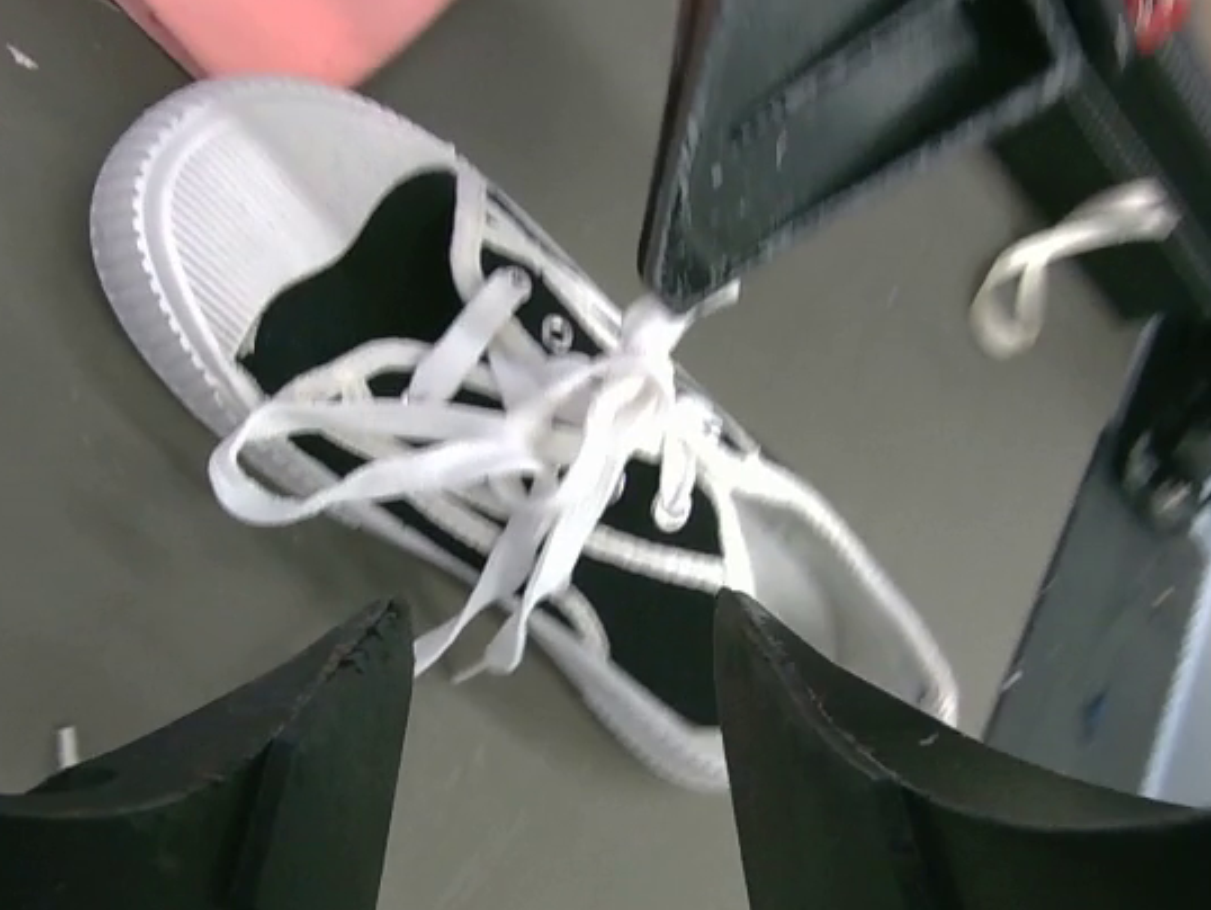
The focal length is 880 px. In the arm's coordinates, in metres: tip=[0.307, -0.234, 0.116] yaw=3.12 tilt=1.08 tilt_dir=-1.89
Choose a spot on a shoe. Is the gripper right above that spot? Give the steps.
Shoe: at (404, 366)
Where the gripper would land: (385, 615)
Offset right in the picture ~ -0.013 m (as if seen from straight overhead; perspective puts the point's pixel right of the landing spot)
Offset up in the picture ~ 0.054 m
Picture right, in the arm's axes = (cos(yaw), sin(yaw)) = (cos(3.12), sin(3.12)) = (-1.000, 0.022)
Picture up, in the arm's axes = (-sin(yaw), cos(yaw)) = (-0.022, -1.000)
Move = offset right * picture right + offset up * picture up = -0.013 * (-1.000, 0.022) + 0.054 * (-0.022, -1.000) = (0.012, -0.054) m
Target = tip + move = (0.307, -0.234) + (0.012, -0.054) = (0.319, -0.288) m
Length of the move = sqrt(0.012**2 + (-0.054)**2) = 0.055 m
Lined up (within 0.02 m)? 0.055 >= 0.02, so no
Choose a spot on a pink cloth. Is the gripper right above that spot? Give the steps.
Pink cloth: at (325, 21)
Where the gripper would land: (385, 615)
Offset right in the picture ~ -0.027 m
Offset up in the picture ~ 0.153 m
Picture right, in the arm's axes = (cos(yaw), sin(yaw)) = (cos(3.12), sin(3.12)) = (-1.000, 0.022)
Picture up, in the arm's axes = (-sin(yaw), cos(yaw)) = (-0.022, -1.000)
Move = offset right * picture right + offset up * picture up = -0.027 * (-1.000, 0.022) + 0.153 * (-0.022, -1.000) = (0.024, -0.154) m
Target = tip + move = (0.307, -0.234) + (0.024, -0.154) = (0.331, -0.388) m
Length of the move = sqrt(0.024**2 + (-0.154)**2) = 0.156 m
Lined up (within 0.02 m)? 0.156 >= 0.02, so no
